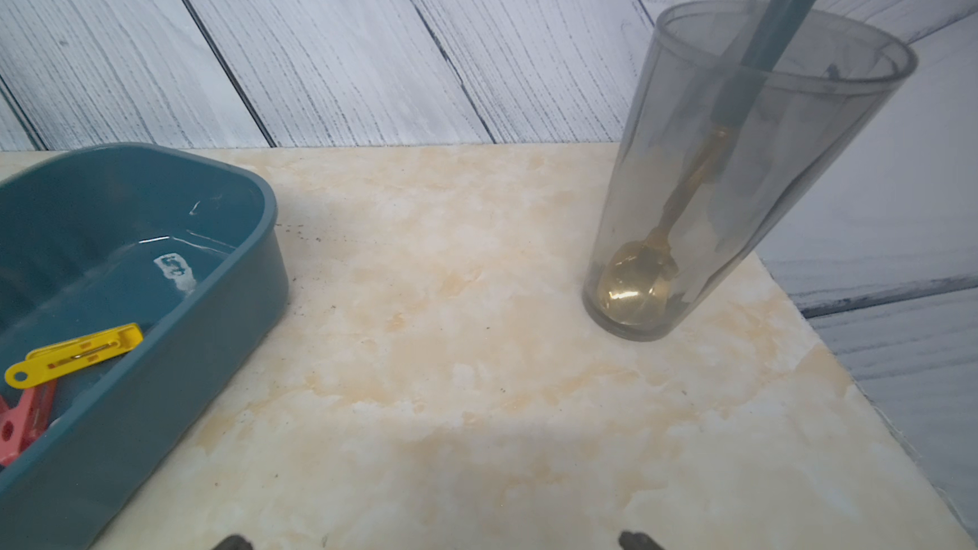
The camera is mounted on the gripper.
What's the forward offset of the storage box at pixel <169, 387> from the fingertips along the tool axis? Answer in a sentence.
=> Along where the gripper points, the separation between its tips and the storage box at pixel <169, 387> is 7.6 centimeters.
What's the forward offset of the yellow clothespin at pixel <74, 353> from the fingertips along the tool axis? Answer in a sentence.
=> Along where the gripper points, the separation between its tips and the yellow clothespin at pixel <74, 353> is 11.6 centimeters.
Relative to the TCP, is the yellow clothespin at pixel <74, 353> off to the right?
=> Nope
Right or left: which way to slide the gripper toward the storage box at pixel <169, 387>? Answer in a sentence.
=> From the hand's current position, the storage box at pixel <169, 387> is to the left.
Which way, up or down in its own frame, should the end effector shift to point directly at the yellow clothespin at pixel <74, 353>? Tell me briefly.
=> Go down.
